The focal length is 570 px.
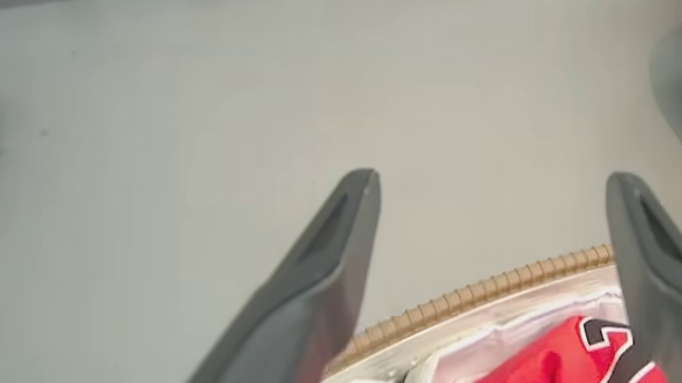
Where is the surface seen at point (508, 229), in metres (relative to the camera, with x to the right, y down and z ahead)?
(0.137, 0.032, 0.449)

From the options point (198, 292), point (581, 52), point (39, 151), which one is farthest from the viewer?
point (581, 52)

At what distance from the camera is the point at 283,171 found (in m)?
0.48

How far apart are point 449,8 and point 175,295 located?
0.37m

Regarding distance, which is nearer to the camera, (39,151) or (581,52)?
(39,151)

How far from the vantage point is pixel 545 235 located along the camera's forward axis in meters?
0.45

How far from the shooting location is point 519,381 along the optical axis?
281 mm

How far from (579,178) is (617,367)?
0.23m

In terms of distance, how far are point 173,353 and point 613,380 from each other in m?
0.28

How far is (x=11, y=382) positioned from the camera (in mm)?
409

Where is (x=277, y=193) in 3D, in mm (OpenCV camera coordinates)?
(-47, 1, 469)

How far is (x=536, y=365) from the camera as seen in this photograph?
11.04 inches

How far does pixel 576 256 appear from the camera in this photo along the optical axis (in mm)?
274

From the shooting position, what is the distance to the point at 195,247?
44.9cm

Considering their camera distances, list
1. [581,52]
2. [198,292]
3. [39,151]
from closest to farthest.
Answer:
[198,292], [39,151], [581,52]

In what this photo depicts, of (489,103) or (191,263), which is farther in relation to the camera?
(489,103)

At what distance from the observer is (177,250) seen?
1.469ft

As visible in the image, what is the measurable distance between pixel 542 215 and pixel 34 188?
390 mm

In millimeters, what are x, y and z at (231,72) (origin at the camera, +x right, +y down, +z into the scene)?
(-93, -106, 527)

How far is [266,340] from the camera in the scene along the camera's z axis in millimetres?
76

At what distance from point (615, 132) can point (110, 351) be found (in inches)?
17.41

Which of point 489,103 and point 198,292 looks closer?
point 198,292

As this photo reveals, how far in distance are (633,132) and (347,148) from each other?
272mm
